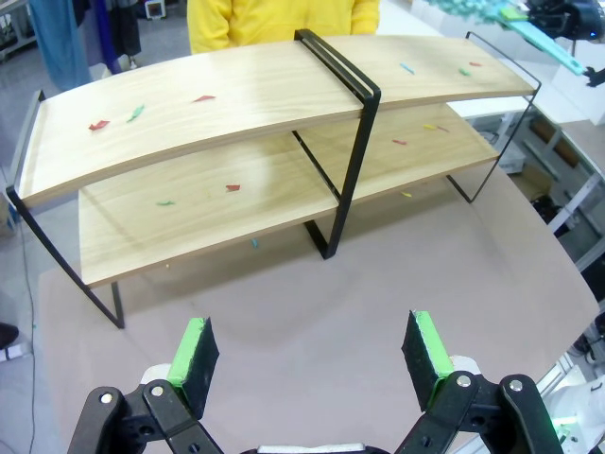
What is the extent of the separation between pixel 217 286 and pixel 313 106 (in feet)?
1.219

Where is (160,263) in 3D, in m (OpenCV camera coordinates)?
(-0.196, 0.043, 0.444)

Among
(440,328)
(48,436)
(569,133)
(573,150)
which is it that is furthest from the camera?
(573,150)

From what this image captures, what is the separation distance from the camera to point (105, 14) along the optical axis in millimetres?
1685

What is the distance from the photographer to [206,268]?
0.619 metres

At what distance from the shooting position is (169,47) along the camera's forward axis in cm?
252.8

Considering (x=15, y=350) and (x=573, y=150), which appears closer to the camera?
(x=15, y=350)

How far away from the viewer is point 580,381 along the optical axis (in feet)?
2.087

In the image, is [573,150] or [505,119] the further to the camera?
[573,150]

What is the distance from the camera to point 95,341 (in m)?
0.512

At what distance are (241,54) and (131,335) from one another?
1.602 ft

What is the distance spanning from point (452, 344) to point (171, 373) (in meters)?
0.599

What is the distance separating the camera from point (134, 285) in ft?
1.916

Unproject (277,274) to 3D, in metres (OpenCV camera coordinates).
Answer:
(-0.046, 0.078, 0.625)

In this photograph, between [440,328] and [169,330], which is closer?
[169,330]

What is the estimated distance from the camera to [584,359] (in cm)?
137.7

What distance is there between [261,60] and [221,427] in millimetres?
542

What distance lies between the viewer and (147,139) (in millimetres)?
315

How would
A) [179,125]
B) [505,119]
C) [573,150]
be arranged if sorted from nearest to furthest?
[179,125], [505,119], [573,150]

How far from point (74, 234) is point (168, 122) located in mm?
1619

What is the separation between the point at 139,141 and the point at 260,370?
39.3 centimetres

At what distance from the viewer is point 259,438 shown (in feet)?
1.515

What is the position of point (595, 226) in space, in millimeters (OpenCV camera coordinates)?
(2137, -40, 1850)
